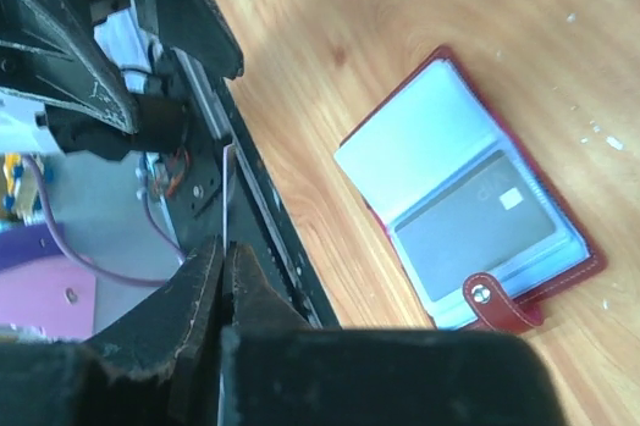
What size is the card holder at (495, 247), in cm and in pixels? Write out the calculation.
Physical span ≈ 15.4 cm
Opposite edges: (382, 104), (543, 319)
Apparent span = √((543 - 382)² + (319 - 104)²) = 269 px
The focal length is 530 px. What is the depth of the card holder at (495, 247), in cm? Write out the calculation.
Distance = focal length × physical span / apparent span = 530 × 15.4 / 269 = 30.3 cm
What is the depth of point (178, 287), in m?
0.103
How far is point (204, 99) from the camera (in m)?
0.534
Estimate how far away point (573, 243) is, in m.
0.259
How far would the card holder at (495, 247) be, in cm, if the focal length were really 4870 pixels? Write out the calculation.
Distance = focal length × physical span / apparent span = 4870 × 15.4 / 269 = 278.8 cm
